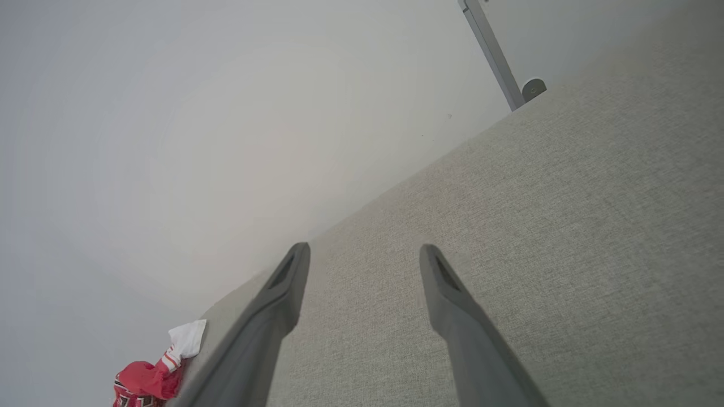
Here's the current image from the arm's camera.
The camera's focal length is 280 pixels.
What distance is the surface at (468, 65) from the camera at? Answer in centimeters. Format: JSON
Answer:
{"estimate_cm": 49.4}
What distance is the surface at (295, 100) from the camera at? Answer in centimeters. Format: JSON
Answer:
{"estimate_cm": 53.9}
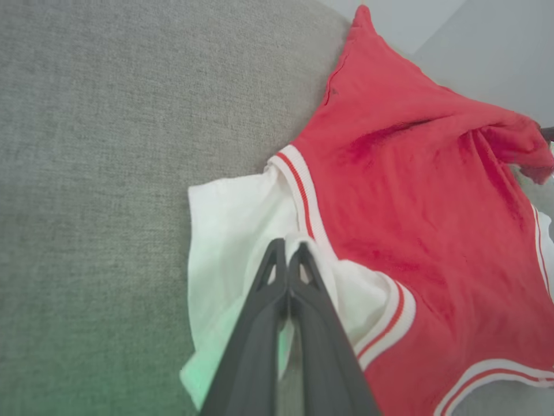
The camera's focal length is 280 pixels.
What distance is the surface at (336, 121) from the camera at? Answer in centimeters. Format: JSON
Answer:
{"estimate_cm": 18.5}
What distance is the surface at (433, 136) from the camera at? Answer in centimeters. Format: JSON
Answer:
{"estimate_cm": 21.7}
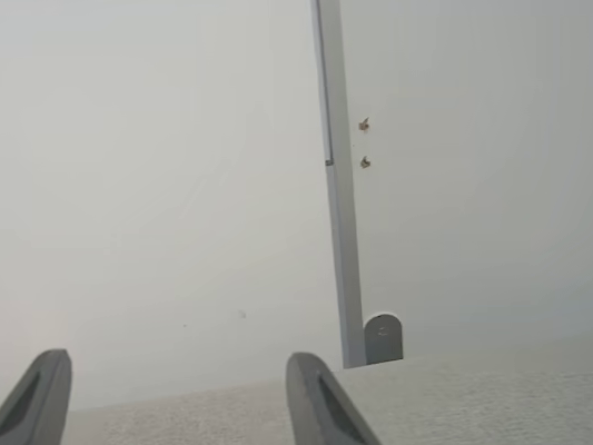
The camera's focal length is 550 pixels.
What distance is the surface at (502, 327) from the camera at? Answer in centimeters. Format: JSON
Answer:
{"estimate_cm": 68.0}
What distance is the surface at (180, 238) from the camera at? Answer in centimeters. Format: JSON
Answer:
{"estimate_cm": 53.4}
